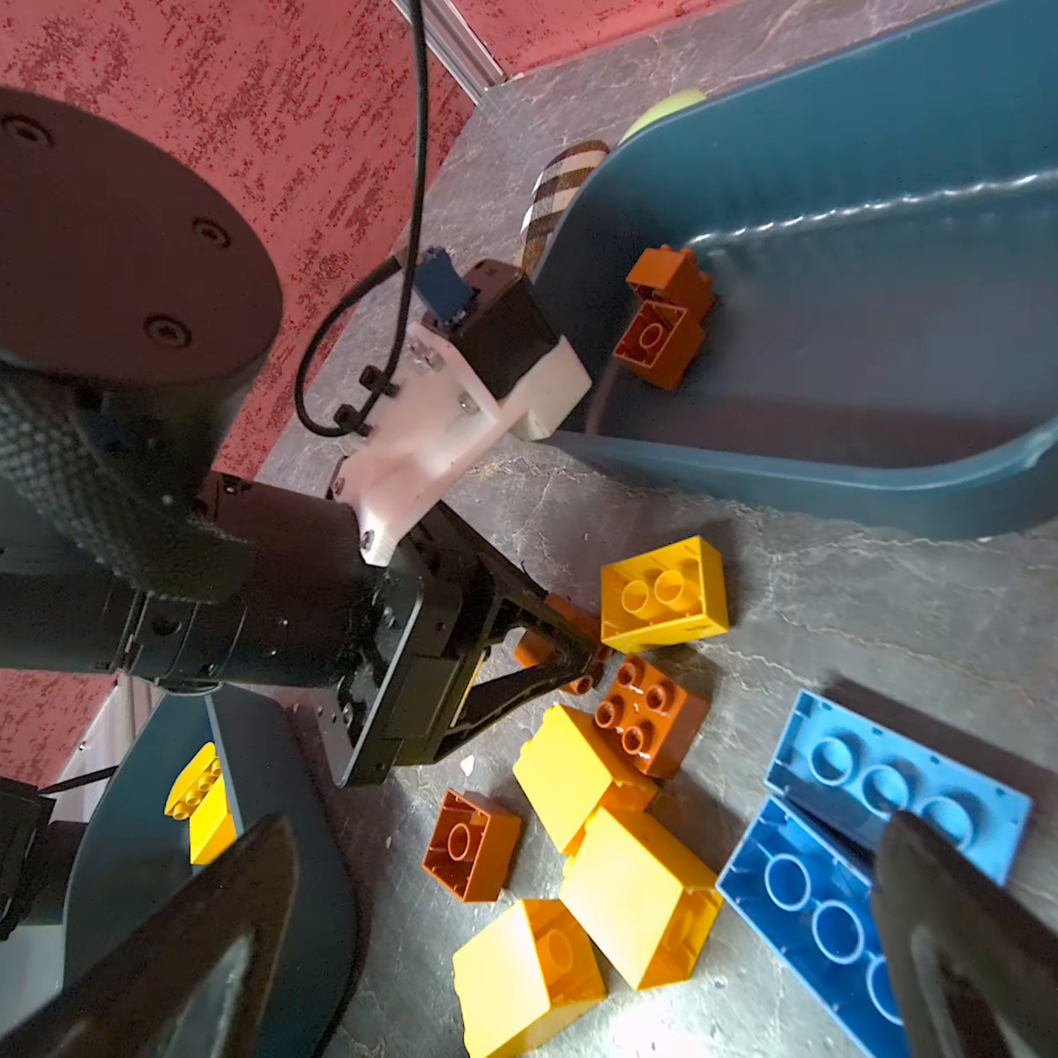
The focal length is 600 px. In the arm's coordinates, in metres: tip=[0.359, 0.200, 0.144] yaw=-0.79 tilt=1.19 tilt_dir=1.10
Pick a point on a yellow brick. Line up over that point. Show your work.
Yellow brick: pixel (577, 777)
Where the gripper would land: (810, 892)
Offset right in the image ≈ -0.073 m
Offset up in the image ≈ 0.037 m
Image right, in the arm's axes = (cos(yaw), sin(yaw)) = (cos(-0.79), sin(-0.79)) = (0.704, -0.710)
Image up, in the arm's axes = (-sin(yaw), cos(yaw)) = (0.710, 0.704)
Move = offset right * image right + offset up * image up = -0.073 * (0.704, -0.710) + 0.037 * (0.710, 0.704) = (-0.025, 0.078) m
Goal = tip + move = (0.359, 0.200) + (-0.025, 0.078) = (0.334, 0.278) m
Length of the move = sqrt((-0.025)^2 + 0.078^2) = 0.082 m
Lined up to begin with (within 0.02 m)? 0.082 >= 0.02, so no
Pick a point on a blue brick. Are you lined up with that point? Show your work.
Blue brick: pixel (846, 769)
Where the gripper would land: (810, 892)
Offset right in the image ≈ 0.015 m
Offset up in the image ≈ 0.030 m
Image right, in the arm's axes = (cos(yaw), sin(yaw)) = (cos(-0.79), sin(-0.79)) = (0.704, -0.710)
Image up, in the arm's axes = (-sin(yaw), cos(yaw)) = (0.710, 0.704)
Move = offset right * image right + offset up * image up = 0.015 * (0.704, -0.710) + 0.030 * (0.710, 0.704) = (0.032, 0.010) m
Goal = tip + move = (0.359, 0.200) + (0.032, 0.010) = (0.391, 0.210) m
Length of the move = sqrt(0.032^2 + 0.010^2) = 0.034 m
Lined up (within 0.02 m)? 0.034 >= 0.02, so no
